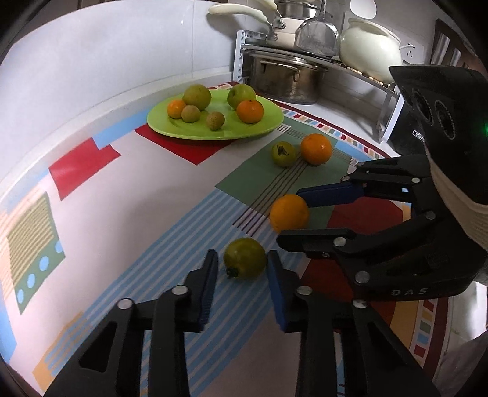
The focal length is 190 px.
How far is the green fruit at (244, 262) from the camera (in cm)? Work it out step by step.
Actual size ≈ 2.7 cm
Opposite edges: (244, 237), (244, 279)
Size in the image = 279 - 237 = 42 px
Distance from the camera = focal length × actual size / size in the image = 190 × 2.7 / 42 = 12.2 cm
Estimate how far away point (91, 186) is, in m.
0.170
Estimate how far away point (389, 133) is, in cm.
28.3
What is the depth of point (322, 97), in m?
0.488
